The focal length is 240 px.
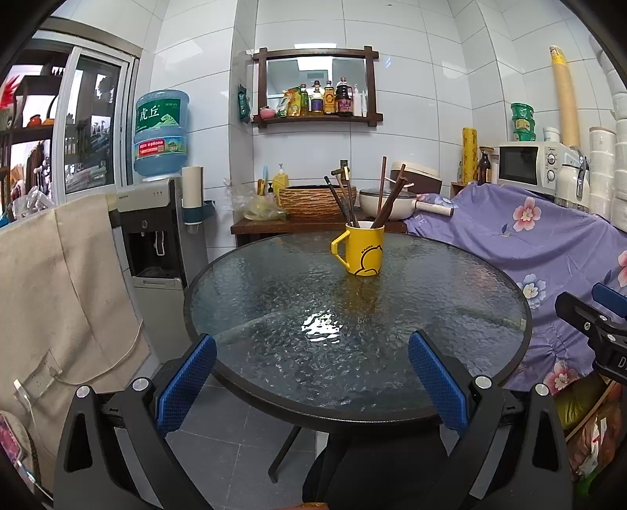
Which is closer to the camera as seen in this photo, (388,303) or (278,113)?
(388,303)

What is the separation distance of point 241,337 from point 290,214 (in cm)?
86.6

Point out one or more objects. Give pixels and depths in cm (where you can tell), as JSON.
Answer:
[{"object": "yellow mug", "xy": [363, 251], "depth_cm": 49.4}, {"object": "beige cloth-covered chair", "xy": [51, 294]}, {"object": "woven basket", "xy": [314, 200], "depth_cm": 102.9}, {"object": "round glass table", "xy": [274, 314]}, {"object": "purple floral cloth", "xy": [549, 243]}, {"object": "water dispenser", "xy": [157, 235]}]

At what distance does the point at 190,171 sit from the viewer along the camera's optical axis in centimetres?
80.1

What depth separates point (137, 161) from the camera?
75.2cm

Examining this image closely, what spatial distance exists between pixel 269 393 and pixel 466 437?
228mm

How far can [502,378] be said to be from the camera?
20.6 cm

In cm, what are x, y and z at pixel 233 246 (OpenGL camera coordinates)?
(-39.5, 8.9, -114.3)

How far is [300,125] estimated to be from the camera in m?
1.285

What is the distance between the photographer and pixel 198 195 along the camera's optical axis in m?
0.854

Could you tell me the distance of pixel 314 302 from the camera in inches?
16.54

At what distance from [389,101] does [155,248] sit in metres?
1.532

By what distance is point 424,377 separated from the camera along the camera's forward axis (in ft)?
0.290

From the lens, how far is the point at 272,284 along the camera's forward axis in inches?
19.41

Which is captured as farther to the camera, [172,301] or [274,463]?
[172,301]

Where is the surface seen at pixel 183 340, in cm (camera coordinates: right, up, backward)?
(-63.2, -37.3, -101.3)

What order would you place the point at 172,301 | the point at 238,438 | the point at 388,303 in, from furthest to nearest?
1. the point at 172,301
2. the point at 238,438
3. the point at 388,303

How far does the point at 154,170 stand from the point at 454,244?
4.340 ft
